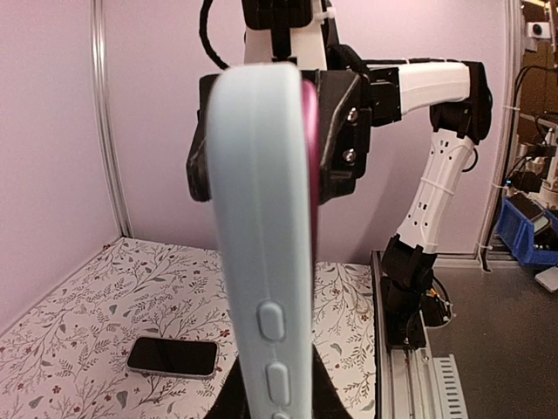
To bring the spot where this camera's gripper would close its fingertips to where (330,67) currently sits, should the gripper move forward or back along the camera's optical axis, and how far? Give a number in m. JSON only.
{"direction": "forward", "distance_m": 0.147}

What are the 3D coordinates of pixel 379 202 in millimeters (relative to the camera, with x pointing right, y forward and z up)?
(241, 668, 7)

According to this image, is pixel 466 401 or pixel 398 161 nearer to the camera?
pixel 466 401

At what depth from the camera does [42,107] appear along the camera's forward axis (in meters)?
0.526

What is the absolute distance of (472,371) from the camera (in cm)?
34.9

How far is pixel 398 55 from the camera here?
52.8cm

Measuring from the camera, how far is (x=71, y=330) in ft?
1.468

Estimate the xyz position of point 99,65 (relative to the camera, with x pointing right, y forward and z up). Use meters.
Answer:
(-0.494, 0.667, 0.389)

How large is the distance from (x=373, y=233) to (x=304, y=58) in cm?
56.6

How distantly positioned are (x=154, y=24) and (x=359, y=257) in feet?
2.604

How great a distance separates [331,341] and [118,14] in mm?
927

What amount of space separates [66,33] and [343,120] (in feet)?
2.642

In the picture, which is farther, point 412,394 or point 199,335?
point 199,335

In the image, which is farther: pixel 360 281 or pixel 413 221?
pixel 360 281

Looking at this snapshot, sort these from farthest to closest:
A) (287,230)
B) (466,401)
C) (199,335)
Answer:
(199,335) > (466,401) > (287,230)

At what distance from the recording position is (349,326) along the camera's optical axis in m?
0.484

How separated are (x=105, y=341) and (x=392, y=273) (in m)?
0.515

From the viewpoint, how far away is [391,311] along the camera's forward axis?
0.489 metres

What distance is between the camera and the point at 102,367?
0.380 metres

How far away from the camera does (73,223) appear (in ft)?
2.153

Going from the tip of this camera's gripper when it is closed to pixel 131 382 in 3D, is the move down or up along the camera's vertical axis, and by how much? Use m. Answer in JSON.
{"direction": "down", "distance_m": 0.221}

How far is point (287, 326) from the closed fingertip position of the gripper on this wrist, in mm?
59

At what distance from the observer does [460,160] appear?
0.387 meters

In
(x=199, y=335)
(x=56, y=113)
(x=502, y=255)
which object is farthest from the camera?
(x=502, y=255)

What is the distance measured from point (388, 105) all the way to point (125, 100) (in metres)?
0.716

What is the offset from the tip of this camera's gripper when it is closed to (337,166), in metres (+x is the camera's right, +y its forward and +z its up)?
(0.034, 0.068, 0.073)

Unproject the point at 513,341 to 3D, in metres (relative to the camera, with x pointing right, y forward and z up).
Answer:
(0.429, 0.381, -0.247)
